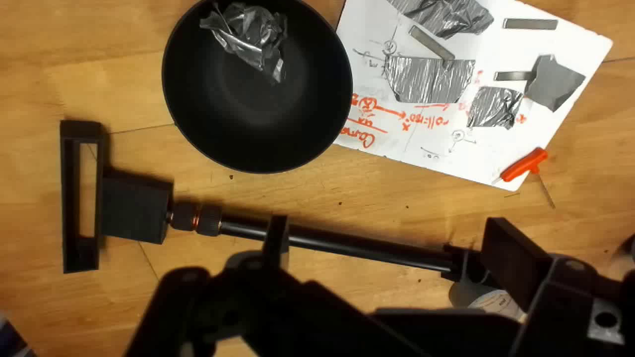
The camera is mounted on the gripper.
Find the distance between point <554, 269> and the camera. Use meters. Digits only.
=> 0.114
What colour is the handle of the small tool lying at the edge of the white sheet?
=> Orange-red
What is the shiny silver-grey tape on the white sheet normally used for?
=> Sticking or holding things together
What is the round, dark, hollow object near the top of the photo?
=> It is a black bowl.
